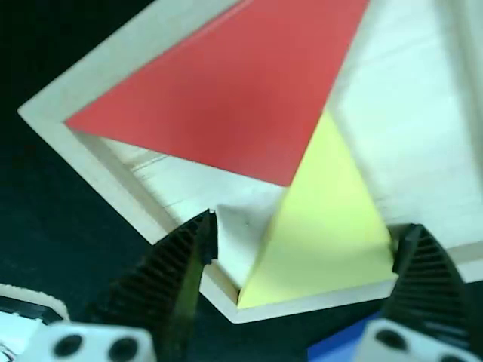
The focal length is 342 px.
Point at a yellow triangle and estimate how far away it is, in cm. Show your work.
Pixel: (324, 227)
Endpoints: (278, 207), (391, 256)
Apparent span = sqrt((391 - 278)**2 + (256 - 207)**2) = 123 px
Physical span ~ 4.9 cm
Depth = focal length * physical span / apparent span = 342 * 4.9 / 123 = 13.6 cm
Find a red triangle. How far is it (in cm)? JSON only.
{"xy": [227, 92], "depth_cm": 10.2}
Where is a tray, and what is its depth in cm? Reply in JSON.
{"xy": [113, 173], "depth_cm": 12.5}
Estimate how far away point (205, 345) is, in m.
0.203
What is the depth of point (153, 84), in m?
0.104
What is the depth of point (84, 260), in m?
0.168
